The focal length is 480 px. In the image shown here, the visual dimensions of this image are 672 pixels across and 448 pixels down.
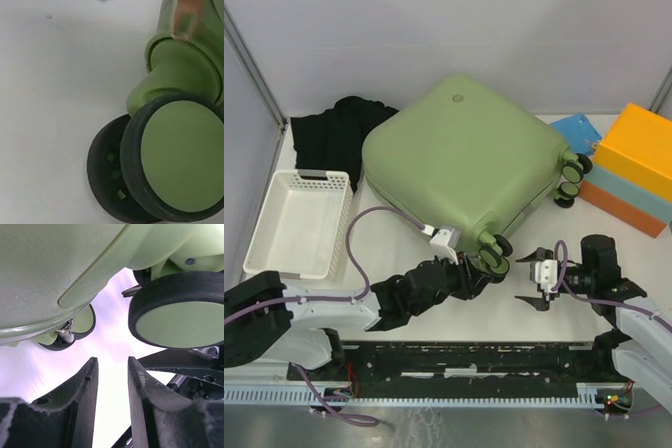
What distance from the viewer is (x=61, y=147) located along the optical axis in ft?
0.761

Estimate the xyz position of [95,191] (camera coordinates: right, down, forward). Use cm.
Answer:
(-0.8, 3.8, 22.1)

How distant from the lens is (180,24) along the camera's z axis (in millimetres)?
211

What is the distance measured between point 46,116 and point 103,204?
0.171 ft

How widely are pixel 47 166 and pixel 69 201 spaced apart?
0.065ft

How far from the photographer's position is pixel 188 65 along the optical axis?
0.221 m

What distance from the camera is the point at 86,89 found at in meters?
0.250

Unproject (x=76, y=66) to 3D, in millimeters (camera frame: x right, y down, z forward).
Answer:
(-19, -23, 253)

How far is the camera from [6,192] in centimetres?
21.3

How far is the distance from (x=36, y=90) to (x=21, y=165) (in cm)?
4.0

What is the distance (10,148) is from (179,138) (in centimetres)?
8.0

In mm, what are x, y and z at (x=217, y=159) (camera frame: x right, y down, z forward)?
(45, 21, 201)

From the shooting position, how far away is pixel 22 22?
9.95 inches

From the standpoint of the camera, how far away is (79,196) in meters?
0.225

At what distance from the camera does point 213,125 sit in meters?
0.204

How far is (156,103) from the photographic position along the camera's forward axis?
195 millimetres
